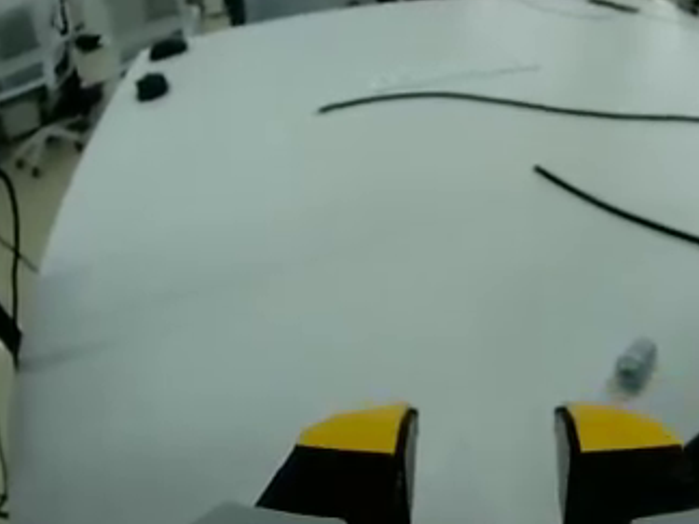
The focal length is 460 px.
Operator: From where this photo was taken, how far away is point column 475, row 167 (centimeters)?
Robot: 44.9 cm
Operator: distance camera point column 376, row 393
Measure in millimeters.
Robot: 280 mm
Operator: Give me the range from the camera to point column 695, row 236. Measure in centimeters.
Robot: 32.2 cm
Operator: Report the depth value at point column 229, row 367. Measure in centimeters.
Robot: 30.9 cm
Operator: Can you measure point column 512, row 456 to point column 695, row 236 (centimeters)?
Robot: 27.1 cm
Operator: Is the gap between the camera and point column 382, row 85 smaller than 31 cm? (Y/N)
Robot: N
